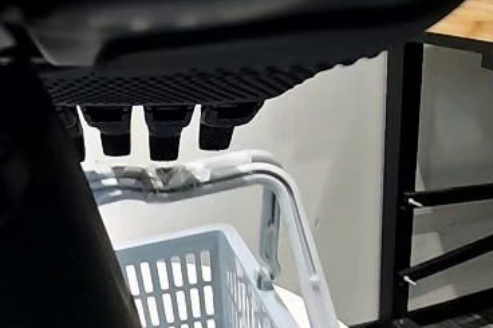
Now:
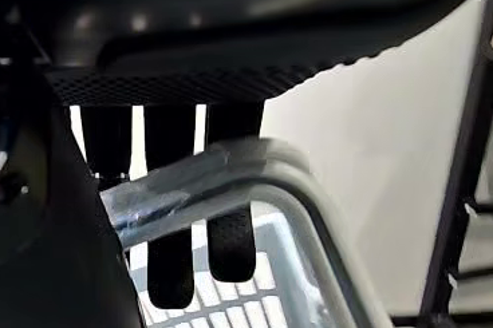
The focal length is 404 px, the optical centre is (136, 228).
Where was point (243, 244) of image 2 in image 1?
moved
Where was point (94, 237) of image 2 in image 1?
on the gripper
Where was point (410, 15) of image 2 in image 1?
on the gripper
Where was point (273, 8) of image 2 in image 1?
on the gripper
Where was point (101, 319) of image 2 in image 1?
on the gripper
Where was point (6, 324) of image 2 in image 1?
on the gripper
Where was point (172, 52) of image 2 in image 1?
on the gripper
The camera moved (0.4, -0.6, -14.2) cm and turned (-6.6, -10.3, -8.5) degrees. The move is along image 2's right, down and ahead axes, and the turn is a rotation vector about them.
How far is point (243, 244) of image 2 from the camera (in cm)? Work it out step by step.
Match in image 1: it moved, so can't triangulate
Estimated depth ≈ 12.2 cm
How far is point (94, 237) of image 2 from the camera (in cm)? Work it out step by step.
Match in image 1: it moves with the camera, so can't triangulate
Estimated depth ≈ 6.5 cm
